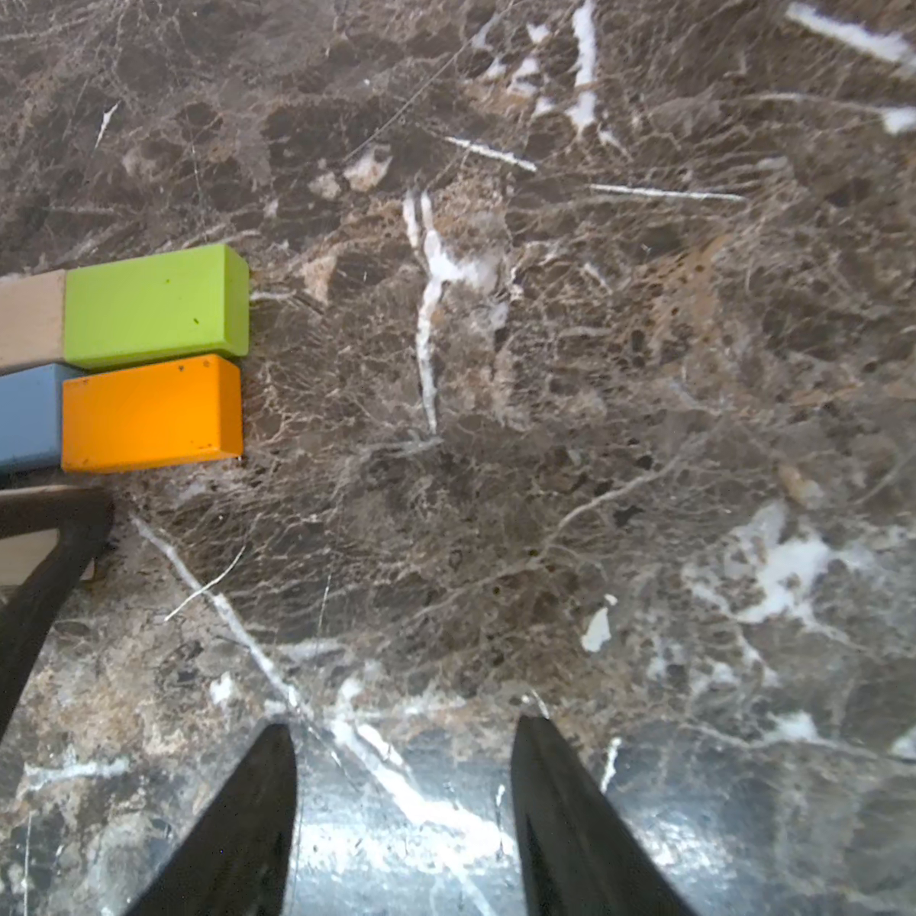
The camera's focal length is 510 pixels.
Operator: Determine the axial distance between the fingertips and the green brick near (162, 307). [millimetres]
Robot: 101 mm ahead.
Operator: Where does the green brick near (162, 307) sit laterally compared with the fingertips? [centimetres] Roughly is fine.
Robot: My estimate is 8 cm left.
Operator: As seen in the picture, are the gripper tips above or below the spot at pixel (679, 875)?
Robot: The gripper tips appear above the spot at pixel (679, 875) in the picture.
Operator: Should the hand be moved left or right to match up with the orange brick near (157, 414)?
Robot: It's left for the orange brick near (157, 414).
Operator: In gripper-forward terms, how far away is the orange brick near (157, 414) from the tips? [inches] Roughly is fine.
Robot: Approx. 3 in.
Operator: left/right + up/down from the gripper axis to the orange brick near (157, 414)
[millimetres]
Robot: You'd move 78 mm left and 27 mm up.
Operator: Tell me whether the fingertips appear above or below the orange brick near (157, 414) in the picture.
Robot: The fingertips appear below the orange brick near (157, 414) in the picture.
